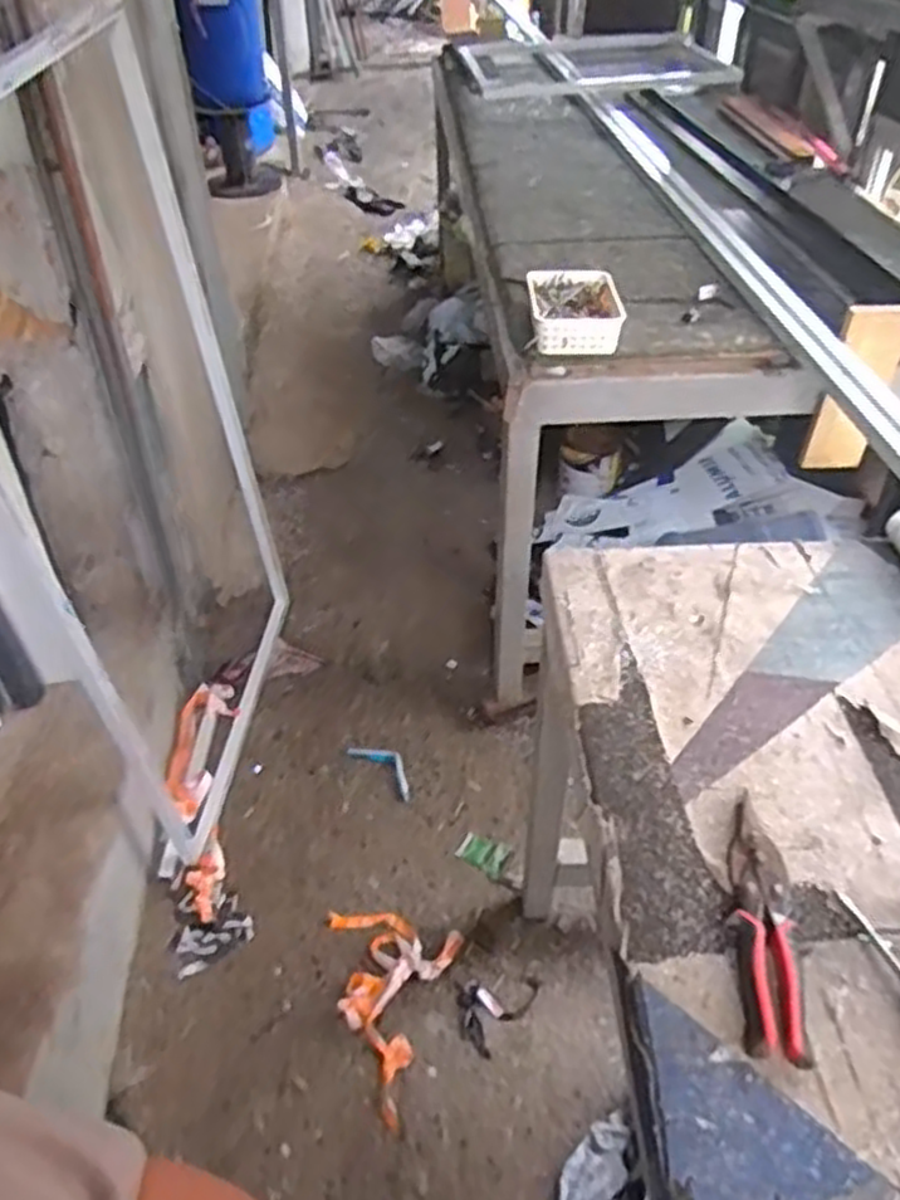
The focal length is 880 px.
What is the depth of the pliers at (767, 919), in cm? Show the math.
Edge pixels: (746, 795), (783, 1055)
Physical size across the line of sight ≈ 21.3 cm
Apparent size = √((783 − 746)² + (1055 − 795)²) = 263 px
Distance = focal length × physical size / apparent size = 880 × 21.3 / 263 = 71.3 cm
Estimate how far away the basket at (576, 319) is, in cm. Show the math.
Edge pixels: (530, 314), (626, 314)
Physical size across the line of sight ≈ 15.8 cm
Apparent size = 626 − 530 = 96 px
Distance = focal length × physical size / apparent size = 880 × 15.8 / 96 = 144.8 cm
